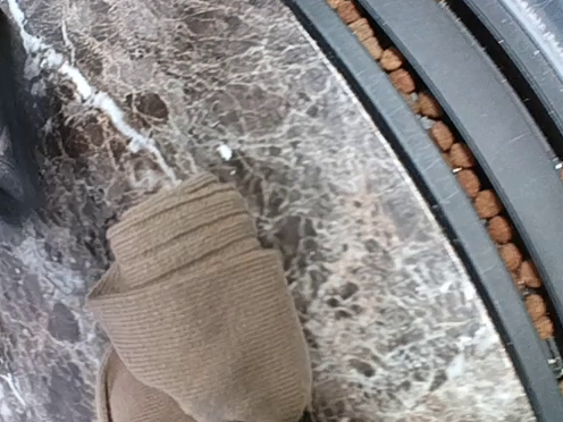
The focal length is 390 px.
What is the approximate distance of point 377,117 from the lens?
0.350 ft

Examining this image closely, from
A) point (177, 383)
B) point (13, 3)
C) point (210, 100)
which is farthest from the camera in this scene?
point (13, 3)

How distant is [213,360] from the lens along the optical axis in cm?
9.7

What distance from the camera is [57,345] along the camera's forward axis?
12.6cm

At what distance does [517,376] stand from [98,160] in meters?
0.15

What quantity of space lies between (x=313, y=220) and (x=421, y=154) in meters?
0.04

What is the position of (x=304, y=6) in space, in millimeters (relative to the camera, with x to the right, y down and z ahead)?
(8, -66, 113)

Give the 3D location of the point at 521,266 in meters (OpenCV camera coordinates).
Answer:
(0.072, 0.016, 0.101)

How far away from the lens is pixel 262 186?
112mm

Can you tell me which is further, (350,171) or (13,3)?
(13,3)

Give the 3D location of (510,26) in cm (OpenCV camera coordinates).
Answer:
(7.2, -5.8, 9.8)

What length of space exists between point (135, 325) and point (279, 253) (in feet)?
0.15

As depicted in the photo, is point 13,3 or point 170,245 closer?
point 170,245

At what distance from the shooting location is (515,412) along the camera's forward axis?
0.301ft

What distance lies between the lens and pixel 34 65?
0.14 metres

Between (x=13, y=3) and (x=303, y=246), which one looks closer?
(x=303, y=246)

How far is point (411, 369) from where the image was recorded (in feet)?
0.33

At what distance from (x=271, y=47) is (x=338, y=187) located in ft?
0.16

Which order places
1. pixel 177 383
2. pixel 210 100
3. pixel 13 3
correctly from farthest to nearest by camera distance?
pixel 13 3
pixel 210 100
pixel 177 383

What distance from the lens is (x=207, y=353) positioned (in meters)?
0.10

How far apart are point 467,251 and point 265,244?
0.188ft

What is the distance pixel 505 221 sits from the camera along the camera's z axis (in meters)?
0.10

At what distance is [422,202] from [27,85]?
16.0cm
